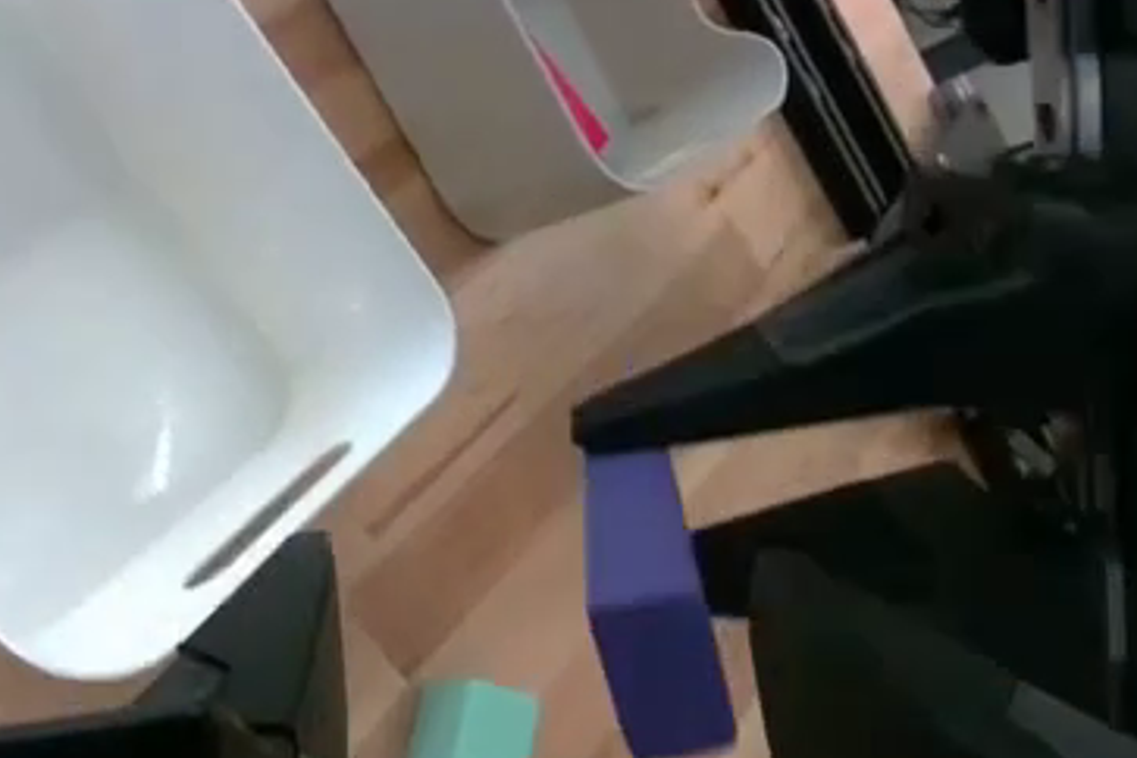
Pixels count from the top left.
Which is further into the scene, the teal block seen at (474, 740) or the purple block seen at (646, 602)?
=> the teal block
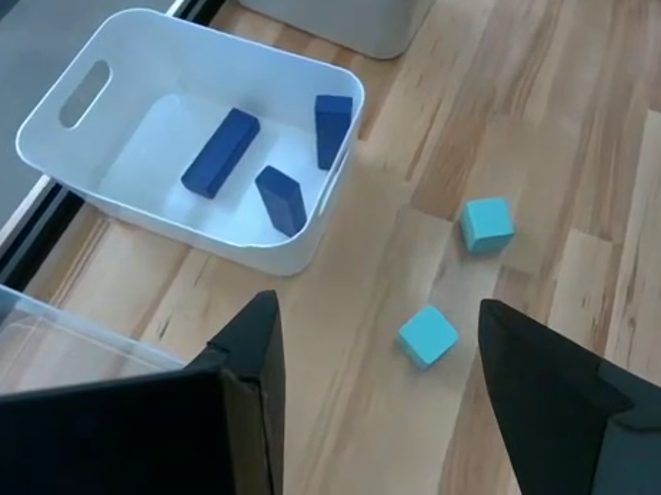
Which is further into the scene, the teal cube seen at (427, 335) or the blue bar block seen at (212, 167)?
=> the blue bar block
